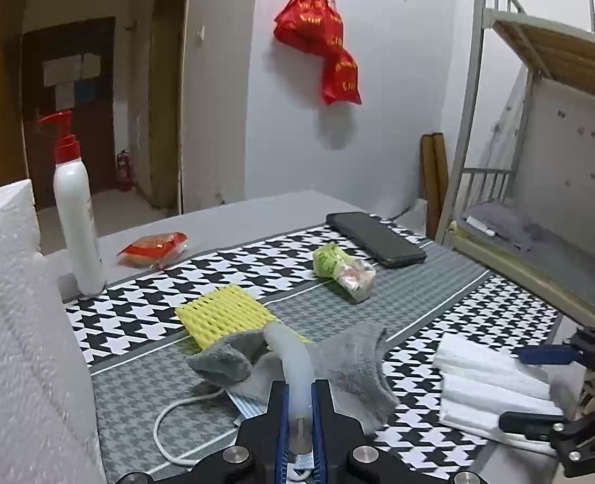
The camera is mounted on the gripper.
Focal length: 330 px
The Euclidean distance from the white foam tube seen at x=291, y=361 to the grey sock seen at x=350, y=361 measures 6.6 cm.
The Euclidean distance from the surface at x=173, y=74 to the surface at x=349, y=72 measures 161.2 cm.
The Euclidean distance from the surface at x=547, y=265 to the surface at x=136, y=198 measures 334.8 cm.
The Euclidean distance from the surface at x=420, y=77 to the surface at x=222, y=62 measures 125.3 cm.
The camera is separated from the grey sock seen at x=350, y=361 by 18.4 cm.
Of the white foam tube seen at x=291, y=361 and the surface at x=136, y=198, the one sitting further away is the surface at x=136, y=198.
